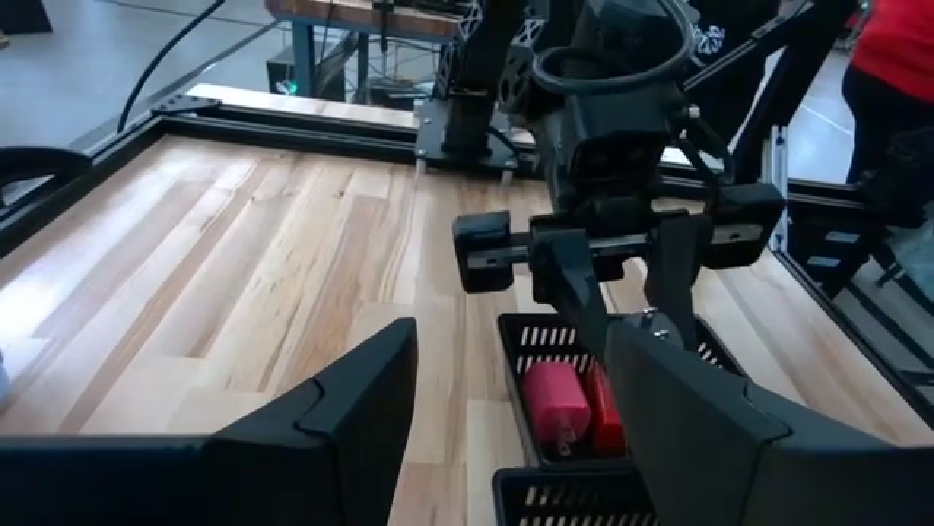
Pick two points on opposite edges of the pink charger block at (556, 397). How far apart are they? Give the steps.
Actual size ≈ 5.2 cm
Opposite edges: (547, 362), (567, 441)
Size in pixels = sqrt((567 - 547)^2 + (441 - 362)^2) = 81 px
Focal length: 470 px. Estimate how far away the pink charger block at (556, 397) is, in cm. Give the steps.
Distance from the camera = focal length * actual size / size in pixels = 470 * 5.2 / 81 = 30.2 cm
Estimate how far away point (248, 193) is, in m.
0.505
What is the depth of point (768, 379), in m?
0.388
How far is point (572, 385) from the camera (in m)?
0.307
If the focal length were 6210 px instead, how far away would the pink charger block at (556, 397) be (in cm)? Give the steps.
Distance from the camera = focal length * actual size / size in pixels = 6210 * 5.2 / 81 = 398.7 cm
